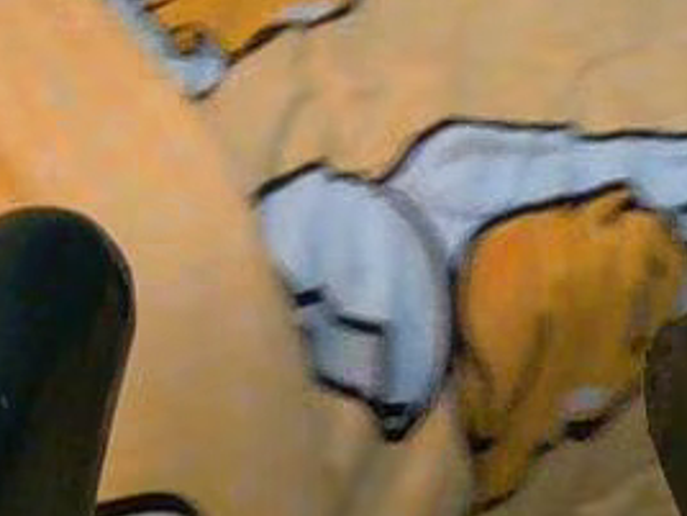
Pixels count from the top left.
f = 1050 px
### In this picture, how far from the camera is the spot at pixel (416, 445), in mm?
It's roughly 407 millimeters from the lens.

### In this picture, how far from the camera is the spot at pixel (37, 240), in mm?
It's roughly 96 millimeters from the lens.

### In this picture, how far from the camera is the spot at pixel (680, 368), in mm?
It's roughly 99 millimeters from the lens.

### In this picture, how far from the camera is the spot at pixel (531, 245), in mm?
It's roughly 445 millimeters from the lens.

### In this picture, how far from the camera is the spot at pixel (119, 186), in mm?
It's roughly 359 millimeters from the lens.

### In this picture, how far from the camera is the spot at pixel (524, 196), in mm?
It's roughly 457 millimeters from the lens.

